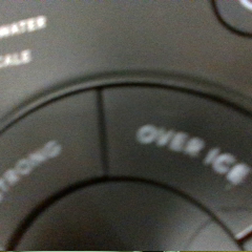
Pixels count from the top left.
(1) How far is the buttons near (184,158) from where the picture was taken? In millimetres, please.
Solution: About 43 mm.
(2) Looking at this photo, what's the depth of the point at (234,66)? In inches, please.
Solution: About 1.7 in.
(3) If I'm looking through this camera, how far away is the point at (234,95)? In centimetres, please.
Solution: About 4.2 cm.
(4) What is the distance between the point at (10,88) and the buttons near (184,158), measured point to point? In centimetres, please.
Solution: About 2.9 cm.
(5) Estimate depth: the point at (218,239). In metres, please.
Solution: About 0.043 m.
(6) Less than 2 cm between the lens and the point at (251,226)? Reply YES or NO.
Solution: NO.
